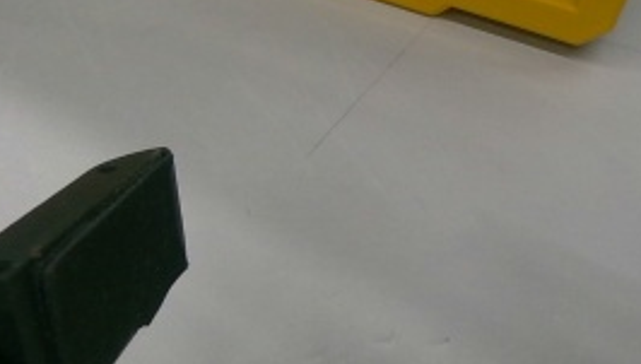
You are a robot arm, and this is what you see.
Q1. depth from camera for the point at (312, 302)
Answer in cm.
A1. about 14.2 cm

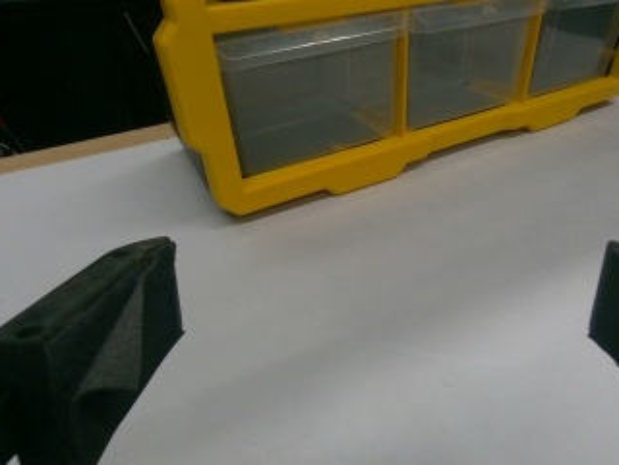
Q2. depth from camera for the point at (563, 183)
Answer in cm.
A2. about 27.8 cm

